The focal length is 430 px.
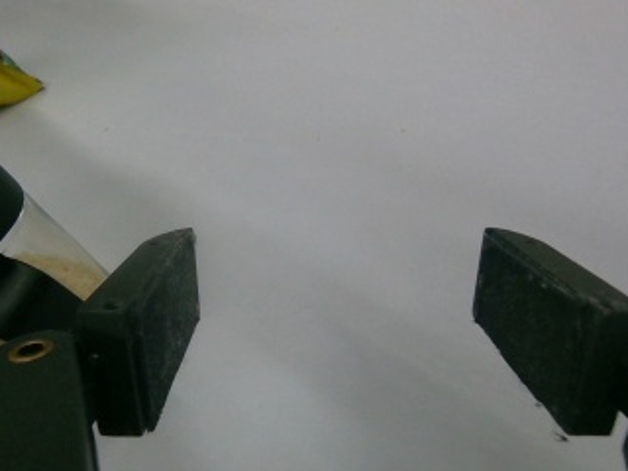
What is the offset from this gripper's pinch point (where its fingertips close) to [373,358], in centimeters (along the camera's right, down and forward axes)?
(1.4, 3.3, 3.1)

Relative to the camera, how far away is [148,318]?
7.1cm

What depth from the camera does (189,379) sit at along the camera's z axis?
0.15m

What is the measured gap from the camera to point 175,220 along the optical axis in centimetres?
19.4

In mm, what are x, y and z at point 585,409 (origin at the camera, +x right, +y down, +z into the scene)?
(45, 29, 71)

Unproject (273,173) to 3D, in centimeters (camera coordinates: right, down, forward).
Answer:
(-1.9, -2.9, 20.0)

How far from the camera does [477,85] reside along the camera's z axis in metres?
0.21

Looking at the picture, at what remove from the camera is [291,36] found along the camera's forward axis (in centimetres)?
26.5

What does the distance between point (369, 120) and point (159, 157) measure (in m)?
0.11

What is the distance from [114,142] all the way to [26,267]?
0.15 m

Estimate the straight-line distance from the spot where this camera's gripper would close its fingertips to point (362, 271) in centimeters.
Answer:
5.2

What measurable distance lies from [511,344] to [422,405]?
0.05m

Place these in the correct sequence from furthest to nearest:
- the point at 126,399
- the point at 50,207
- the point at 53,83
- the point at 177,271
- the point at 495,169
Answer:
1. the point at 53,83
2. the point at 50,207
3. the point at 495,169
4. the point at 177,271
5. the point at 126,399

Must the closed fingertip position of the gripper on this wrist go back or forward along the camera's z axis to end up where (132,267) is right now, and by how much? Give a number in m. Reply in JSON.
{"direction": "back", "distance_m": 0.032}

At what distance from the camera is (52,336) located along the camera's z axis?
0.214 ft

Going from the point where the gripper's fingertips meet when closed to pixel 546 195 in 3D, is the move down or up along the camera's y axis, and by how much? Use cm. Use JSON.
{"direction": "up", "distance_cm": 2.4}

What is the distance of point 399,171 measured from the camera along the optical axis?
0.19m

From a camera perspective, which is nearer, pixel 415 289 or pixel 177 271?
pixel 177 271

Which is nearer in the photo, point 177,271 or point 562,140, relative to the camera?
point 177,271

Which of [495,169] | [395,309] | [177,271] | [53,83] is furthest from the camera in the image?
[53,83]

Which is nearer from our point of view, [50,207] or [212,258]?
[212,258]

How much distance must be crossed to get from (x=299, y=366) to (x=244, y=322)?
2.8 cm

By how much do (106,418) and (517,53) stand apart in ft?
0.78

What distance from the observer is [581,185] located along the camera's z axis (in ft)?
0.55

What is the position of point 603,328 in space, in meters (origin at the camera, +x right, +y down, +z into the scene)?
(0.046, 0.015, 0.068)

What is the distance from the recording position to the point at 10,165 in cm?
24.1

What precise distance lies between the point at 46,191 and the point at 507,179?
0.23m
